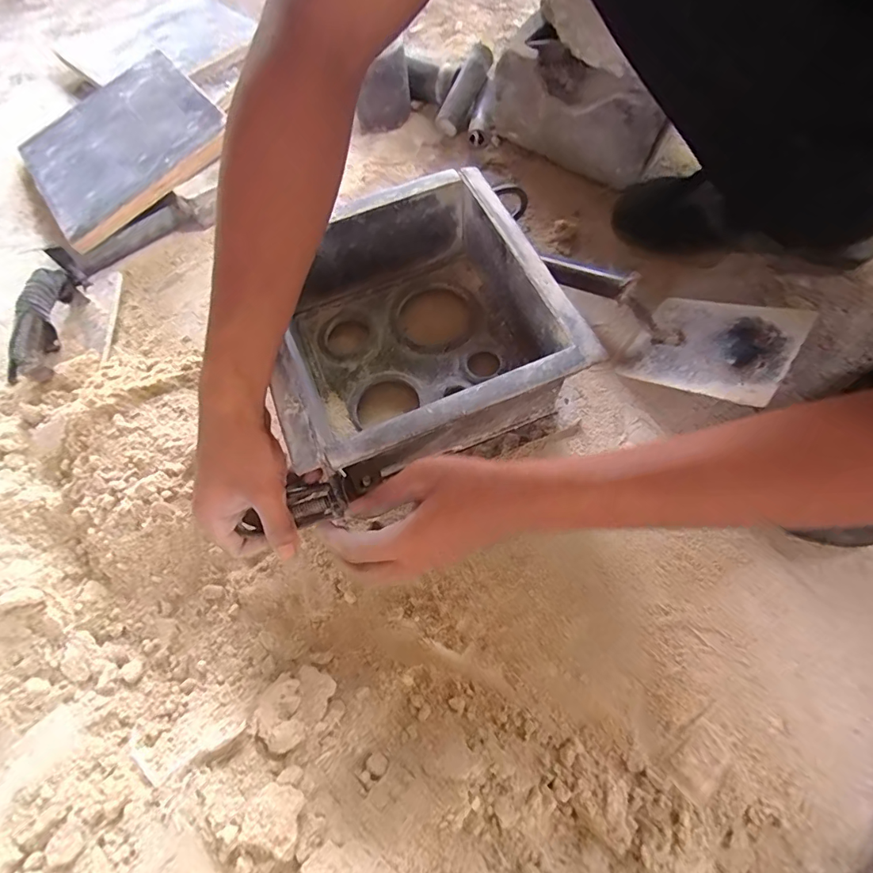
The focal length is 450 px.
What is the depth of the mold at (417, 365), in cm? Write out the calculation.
Edges: (289, 491), (600, 342)
Actual size: about 31.6 cm
Size in the image = sqrt((600 - 289)^2 + (491 - 342)^2) = 345 px
Depth = focal length * actual size / size in the image = 450 * 31.6 / 345 = 41.2 cm
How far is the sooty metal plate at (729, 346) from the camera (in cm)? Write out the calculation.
Edges: (616, 369), (816, 313)
Actual size: about 19.3 cm
Size in the image = sqrt((816 - 616)^2 + (369 - 313)^2) = 208 px
Depth = focal length * actual size / size in the image = 450 * 19.3 / 208 = 41.8 cm
